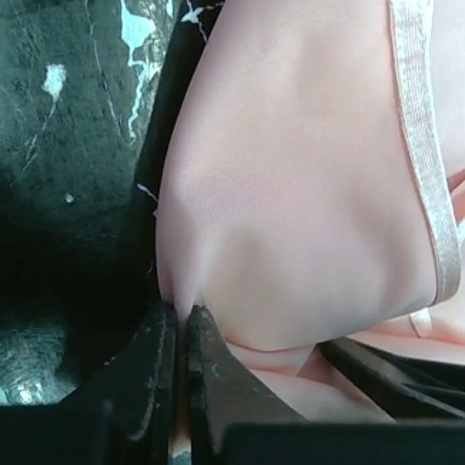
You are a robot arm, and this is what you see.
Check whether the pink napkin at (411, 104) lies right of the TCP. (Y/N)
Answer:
Y
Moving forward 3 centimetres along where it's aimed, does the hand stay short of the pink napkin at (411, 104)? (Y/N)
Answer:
Y
